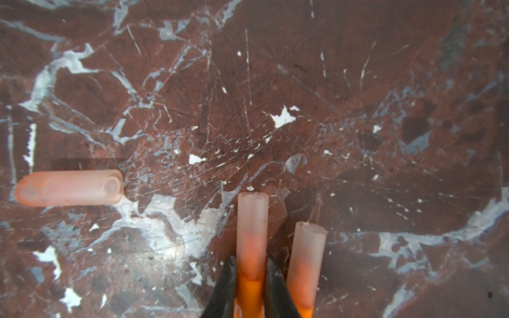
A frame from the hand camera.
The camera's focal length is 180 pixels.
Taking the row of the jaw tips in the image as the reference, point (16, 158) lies above it.
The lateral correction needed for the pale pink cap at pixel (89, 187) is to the left.
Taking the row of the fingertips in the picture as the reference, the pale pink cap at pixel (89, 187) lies above it.
